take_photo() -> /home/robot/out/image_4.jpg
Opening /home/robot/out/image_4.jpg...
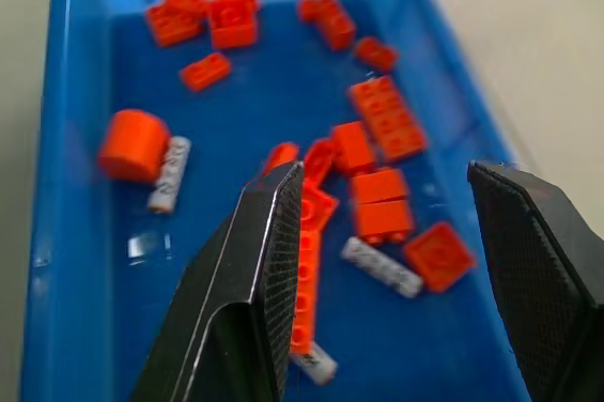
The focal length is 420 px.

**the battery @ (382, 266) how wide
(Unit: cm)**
roughly 1.5 cm

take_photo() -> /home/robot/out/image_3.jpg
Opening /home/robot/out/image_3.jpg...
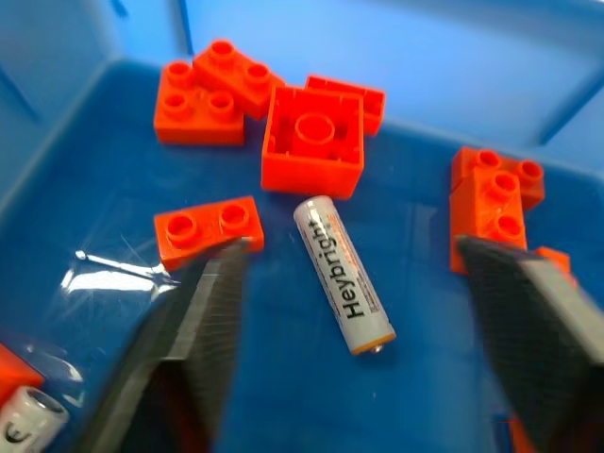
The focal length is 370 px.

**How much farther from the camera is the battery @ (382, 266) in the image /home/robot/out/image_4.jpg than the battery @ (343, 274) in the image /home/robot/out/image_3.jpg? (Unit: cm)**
11.4 cm

